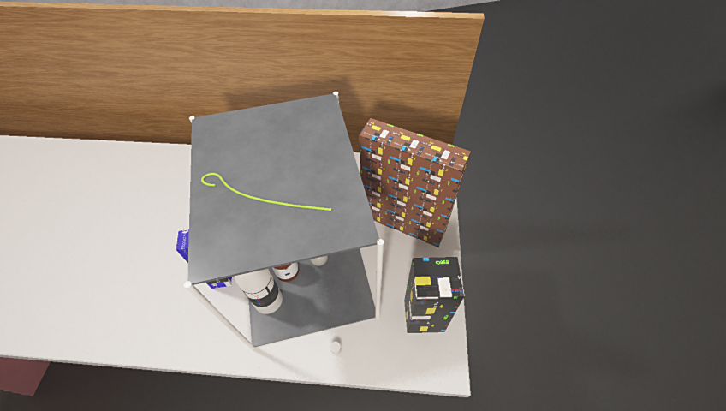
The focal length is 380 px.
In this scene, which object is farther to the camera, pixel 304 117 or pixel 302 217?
pixel 304 117

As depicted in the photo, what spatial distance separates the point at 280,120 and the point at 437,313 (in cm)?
43.6

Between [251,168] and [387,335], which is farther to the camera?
[387,335]

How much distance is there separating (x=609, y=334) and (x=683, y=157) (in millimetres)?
1197

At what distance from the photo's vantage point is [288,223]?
21.20 inches

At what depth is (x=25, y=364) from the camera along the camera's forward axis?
1420 millimetres

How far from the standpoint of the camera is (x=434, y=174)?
0.683 meters

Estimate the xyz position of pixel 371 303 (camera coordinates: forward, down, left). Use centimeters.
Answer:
(79.6, 20.6, -1.9)

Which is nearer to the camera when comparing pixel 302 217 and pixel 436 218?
pixel 302 217

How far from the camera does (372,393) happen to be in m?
1.441

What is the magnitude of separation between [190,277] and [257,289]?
20.4 cm

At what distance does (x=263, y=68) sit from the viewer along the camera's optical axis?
95.6 cm

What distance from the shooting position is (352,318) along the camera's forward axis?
77.9cm

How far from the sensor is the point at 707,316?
158.0cm

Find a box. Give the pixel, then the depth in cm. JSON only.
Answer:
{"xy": [410, 180], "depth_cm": 72.8}

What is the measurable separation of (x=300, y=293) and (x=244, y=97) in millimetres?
569

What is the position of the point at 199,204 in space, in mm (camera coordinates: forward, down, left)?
(560, -2, 242)

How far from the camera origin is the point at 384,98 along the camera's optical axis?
1005 millimetres
